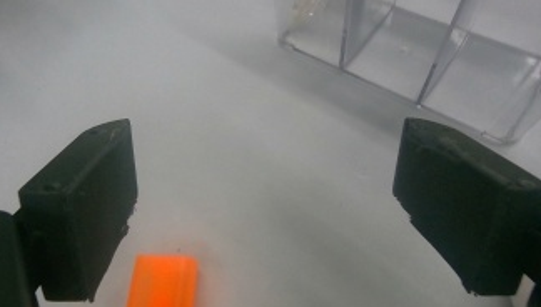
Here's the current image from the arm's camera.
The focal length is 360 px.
more distant: the point at (443, 162) or the point at (194, 77) = the point at (194, 77)
more distant: the point at (184, 242) or the point at (187, 294) = the point at (184, 242)
depth to the point at (269, 82) = 7.6in
the point at (174, 181) camera distance = 6.6in
direct distance the point at (269, 82)–the point at (194, 77) = 1.7in
depth at the point at (211, 102) = 7.4in
